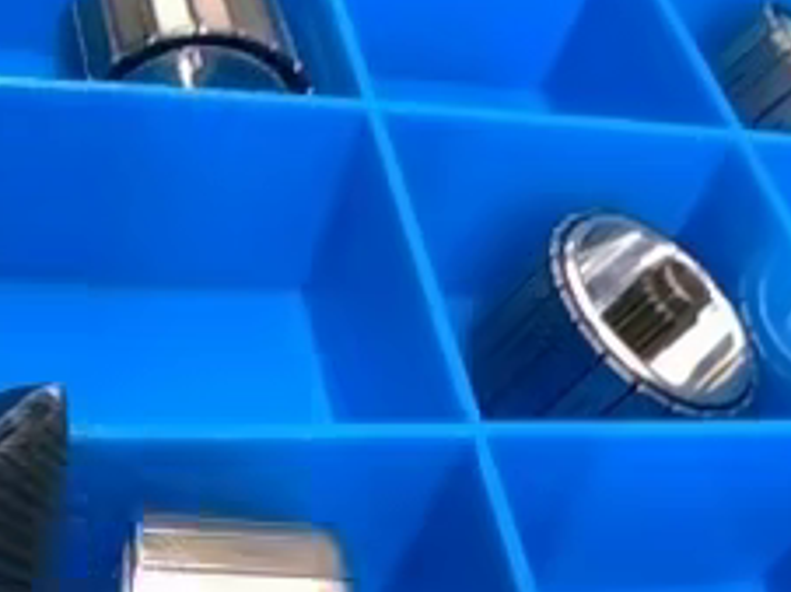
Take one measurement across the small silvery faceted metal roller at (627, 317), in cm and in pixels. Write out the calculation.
Physical size ≈ 3.3 cm
Endpoints: (484, 317), (740, 317)
Size in the image = 740 − 484 = 256 px
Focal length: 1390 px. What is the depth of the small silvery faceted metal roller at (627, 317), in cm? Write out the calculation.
Depth = focal length × physical size ÷ size in the image = 1390 × 3.3 ÷ 256 = 17.9 cm
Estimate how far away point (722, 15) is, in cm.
23.9
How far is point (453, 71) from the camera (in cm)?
23.9
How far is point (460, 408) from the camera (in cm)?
14.9
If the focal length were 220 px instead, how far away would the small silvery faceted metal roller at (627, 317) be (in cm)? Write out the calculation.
Depth = focal length × physical size ÷ size in the image = 220 × 3.3 ÷ 256 = 2.8 cm
